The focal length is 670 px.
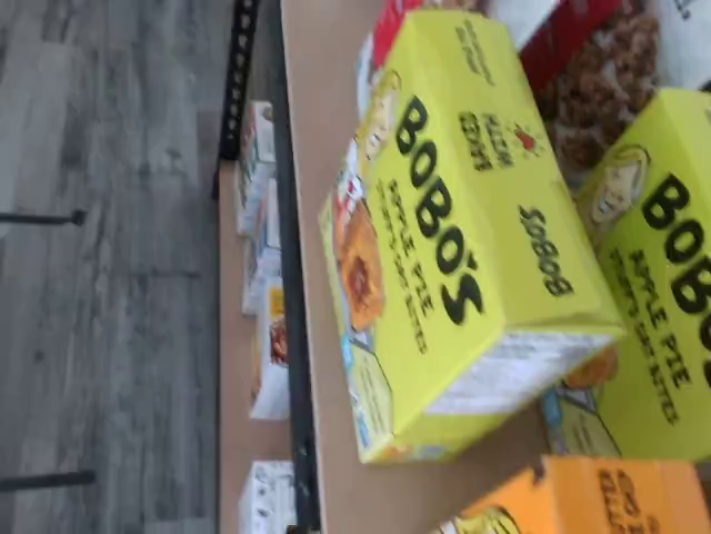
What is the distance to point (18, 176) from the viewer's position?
1.223 metres

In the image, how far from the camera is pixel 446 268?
0.247 m

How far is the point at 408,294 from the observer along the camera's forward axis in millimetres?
275

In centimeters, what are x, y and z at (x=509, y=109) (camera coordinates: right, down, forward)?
(5.7, -6.7, 26.7)

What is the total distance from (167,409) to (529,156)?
909mm

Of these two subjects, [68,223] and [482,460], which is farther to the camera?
[68,223]

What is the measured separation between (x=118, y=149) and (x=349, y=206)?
3.586 feet

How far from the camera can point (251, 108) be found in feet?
3.503

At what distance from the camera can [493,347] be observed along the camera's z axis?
0.223 meters

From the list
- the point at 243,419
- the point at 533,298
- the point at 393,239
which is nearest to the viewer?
the point at 533,298

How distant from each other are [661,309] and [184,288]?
985mm

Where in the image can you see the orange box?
(588,494)

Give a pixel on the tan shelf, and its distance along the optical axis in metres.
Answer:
[311,223], 0.407 metres

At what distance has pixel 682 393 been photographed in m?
0.272

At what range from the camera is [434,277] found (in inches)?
9.99

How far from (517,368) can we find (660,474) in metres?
0.062

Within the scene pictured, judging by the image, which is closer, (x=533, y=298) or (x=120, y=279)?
(x=533, y=298)

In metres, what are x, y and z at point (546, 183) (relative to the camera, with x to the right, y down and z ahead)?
(0.067, -0.035, 0.247)

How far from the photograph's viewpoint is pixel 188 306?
1151mm

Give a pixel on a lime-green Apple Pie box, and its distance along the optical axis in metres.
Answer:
[467,223], 0.234 metres
